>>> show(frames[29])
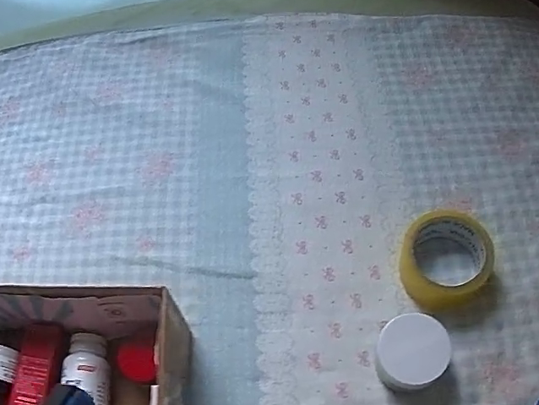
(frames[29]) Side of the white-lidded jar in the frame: right.
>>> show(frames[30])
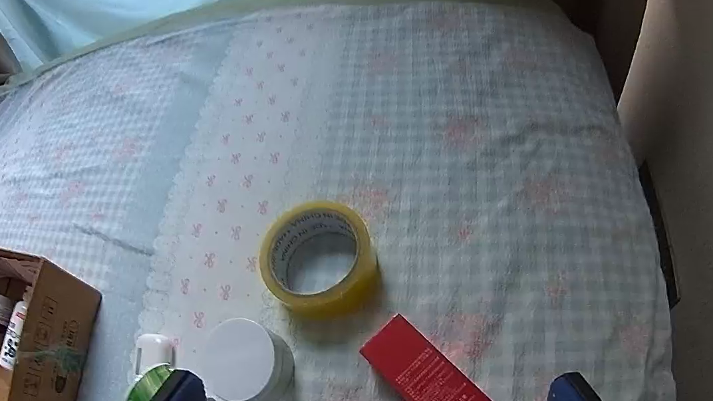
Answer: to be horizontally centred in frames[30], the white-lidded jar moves right.
